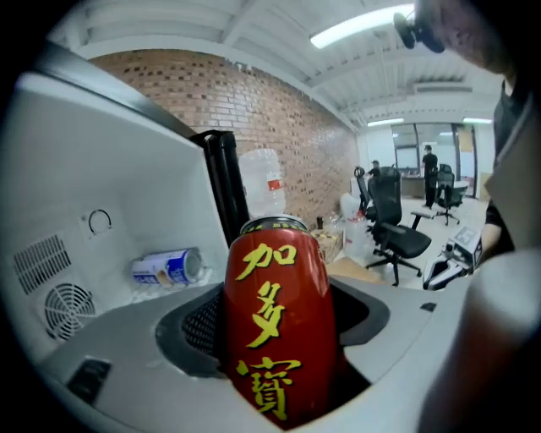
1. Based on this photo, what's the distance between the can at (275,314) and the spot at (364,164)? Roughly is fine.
579 centimetres
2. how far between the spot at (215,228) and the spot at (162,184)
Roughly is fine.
12 centimetres
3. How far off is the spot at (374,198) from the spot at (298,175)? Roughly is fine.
94 centimetres
